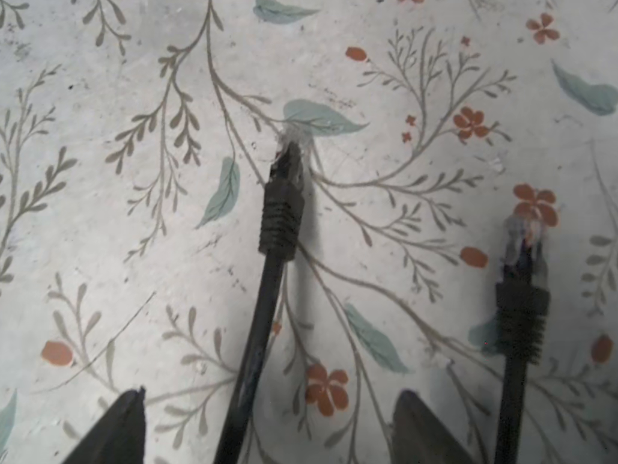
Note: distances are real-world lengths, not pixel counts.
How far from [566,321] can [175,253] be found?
5.42 inches

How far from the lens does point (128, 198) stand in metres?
0.143

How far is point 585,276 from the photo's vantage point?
0.510ft

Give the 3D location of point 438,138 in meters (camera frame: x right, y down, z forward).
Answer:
(0.048, -0.034, 0.156)

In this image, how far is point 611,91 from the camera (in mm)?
163

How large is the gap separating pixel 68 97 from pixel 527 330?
179 millimetres

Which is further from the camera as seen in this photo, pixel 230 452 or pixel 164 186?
pixel 164 186

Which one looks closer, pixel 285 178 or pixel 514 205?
pixel 285 178

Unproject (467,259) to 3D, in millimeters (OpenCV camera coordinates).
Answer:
(55, 8, 152)

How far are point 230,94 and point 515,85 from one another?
11.0 centimetres

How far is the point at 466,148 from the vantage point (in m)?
0.156

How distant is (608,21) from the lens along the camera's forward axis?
0.546 feet

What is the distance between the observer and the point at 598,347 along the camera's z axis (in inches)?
6.04

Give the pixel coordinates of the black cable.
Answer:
[262,306]

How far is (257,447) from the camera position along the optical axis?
14.0 centimetres

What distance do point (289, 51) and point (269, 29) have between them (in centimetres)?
1.2

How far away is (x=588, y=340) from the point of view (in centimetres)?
15.3
